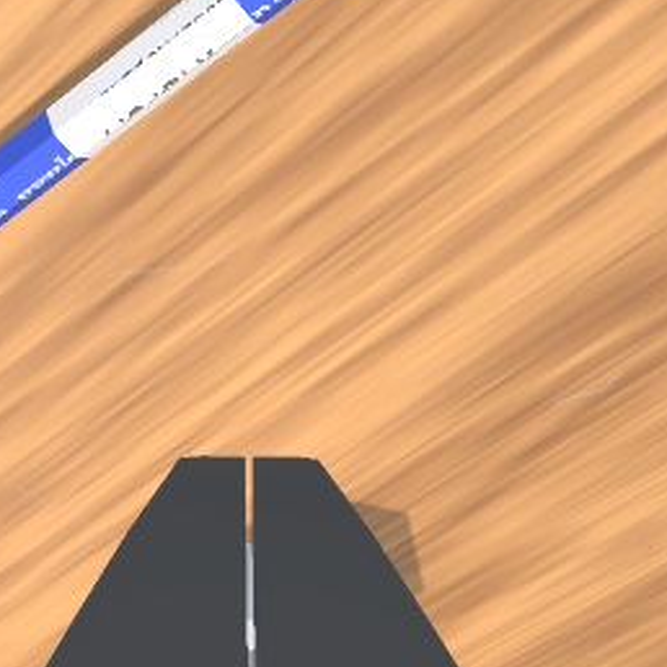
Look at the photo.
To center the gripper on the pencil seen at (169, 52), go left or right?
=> Left, judging by the image.
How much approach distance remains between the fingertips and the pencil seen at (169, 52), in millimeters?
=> 81 millimeters more.
